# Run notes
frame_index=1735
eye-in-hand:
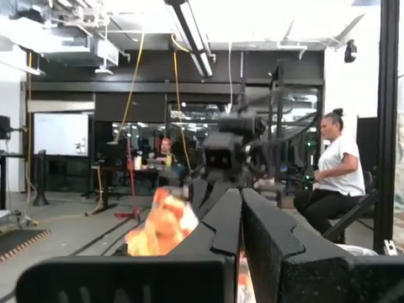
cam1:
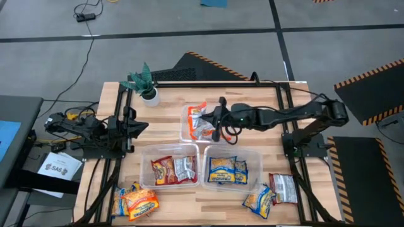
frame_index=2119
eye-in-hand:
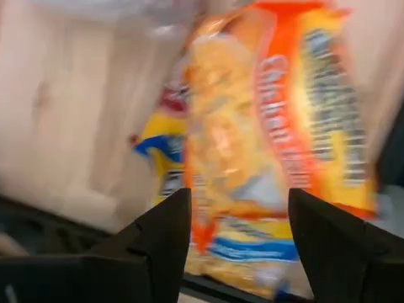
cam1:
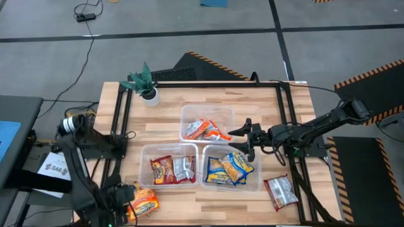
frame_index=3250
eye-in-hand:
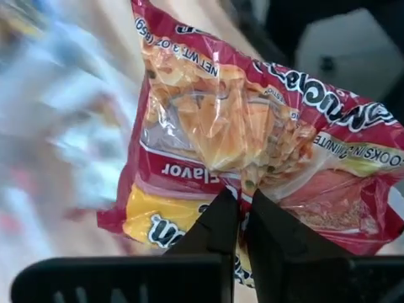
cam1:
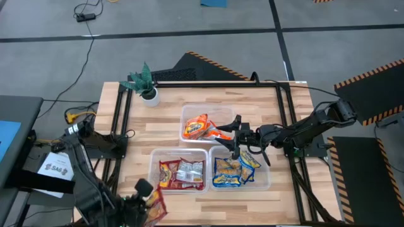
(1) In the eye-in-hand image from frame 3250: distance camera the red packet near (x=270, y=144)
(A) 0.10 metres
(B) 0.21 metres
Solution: A
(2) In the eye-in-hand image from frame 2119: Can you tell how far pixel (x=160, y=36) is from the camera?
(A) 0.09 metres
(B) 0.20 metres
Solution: B
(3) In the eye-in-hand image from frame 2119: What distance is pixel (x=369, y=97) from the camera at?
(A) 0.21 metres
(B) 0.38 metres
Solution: A
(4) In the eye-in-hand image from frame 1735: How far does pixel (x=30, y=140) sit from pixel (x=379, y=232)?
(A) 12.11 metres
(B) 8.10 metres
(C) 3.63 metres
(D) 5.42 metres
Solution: D
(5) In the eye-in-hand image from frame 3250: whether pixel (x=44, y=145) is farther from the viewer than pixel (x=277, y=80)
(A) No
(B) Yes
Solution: B
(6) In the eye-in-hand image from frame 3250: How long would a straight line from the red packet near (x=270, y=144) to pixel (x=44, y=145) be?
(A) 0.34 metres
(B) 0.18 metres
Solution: A
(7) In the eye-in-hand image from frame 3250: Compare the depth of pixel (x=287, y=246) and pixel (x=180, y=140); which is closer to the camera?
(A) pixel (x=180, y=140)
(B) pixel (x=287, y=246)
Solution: B
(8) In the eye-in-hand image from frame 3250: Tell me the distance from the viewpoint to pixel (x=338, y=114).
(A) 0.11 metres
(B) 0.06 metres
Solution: A
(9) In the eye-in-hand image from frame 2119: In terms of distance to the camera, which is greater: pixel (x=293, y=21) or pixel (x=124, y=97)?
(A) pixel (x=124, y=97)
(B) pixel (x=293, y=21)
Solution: A
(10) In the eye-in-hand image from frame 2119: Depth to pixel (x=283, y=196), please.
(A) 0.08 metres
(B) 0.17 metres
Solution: B
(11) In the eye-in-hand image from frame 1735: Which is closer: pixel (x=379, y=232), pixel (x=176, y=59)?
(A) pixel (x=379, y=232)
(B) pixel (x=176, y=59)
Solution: A
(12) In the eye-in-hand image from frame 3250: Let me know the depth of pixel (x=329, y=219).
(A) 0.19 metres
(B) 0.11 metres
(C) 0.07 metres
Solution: B
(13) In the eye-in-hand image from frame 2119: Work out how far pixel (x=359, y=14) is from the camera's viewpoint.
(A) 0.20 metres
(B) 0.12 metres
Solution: A
